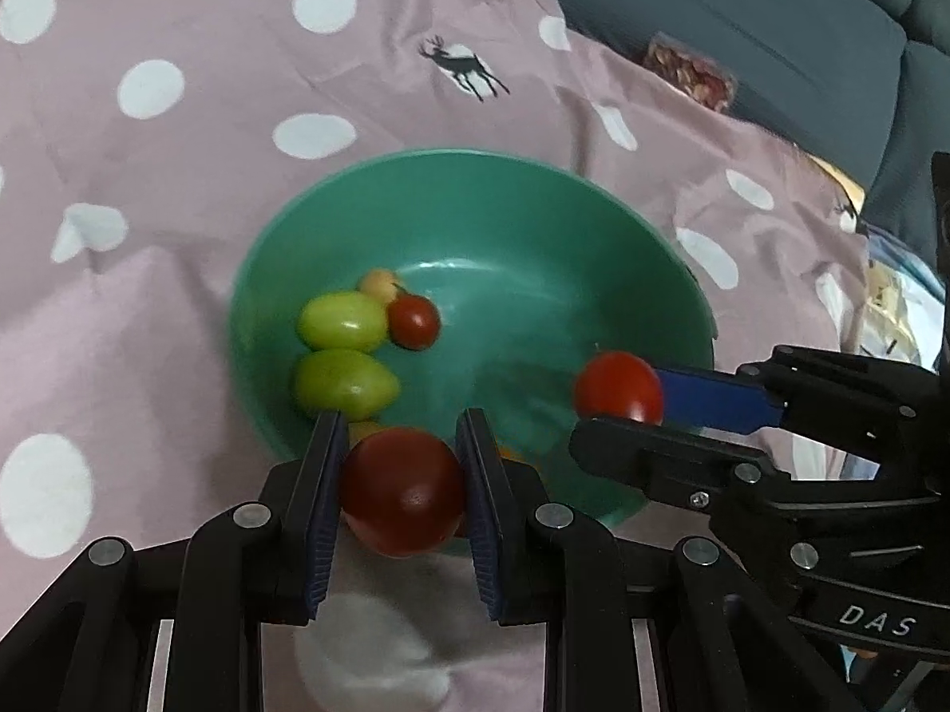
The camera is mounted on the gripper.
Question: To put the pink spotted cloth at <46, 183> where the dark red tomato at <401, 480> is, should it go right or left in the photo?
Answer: right

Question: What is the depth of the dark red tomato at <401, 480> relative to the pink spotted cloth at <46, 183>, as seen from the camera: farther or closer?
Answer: closer

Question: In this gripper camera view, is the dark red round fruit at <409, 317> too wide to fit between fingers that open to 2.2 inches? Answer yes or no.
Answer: no

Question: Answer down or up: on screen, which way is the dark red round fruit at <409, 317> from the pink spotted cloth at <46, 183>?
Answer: down

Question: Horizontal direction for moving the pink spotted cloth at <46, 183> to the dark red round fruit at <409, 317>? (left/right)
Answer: right

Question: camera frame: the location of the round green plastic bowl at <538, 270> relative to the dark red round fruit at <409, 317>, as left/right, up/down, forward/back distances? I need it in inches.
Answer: right 3.0 inches, up 1.0 inches and forward 1.2 inches

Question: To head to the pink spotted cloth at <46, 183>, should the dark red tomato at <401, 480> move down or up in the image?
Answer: up

